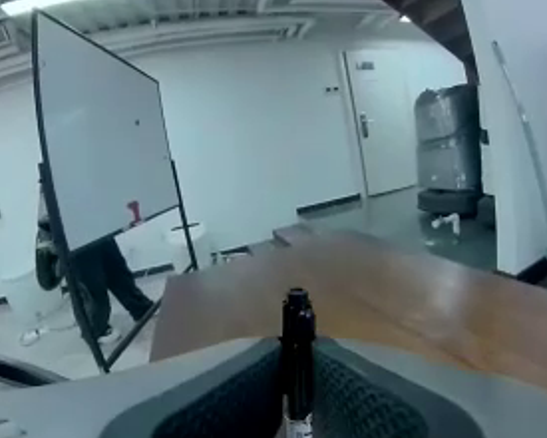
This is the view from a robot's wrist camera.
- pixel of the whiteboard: x=102, y=160
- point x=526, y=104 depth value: 0.87 meters.
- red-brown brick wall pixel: Not in the image.
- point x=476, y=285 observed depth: 0.45 meters.
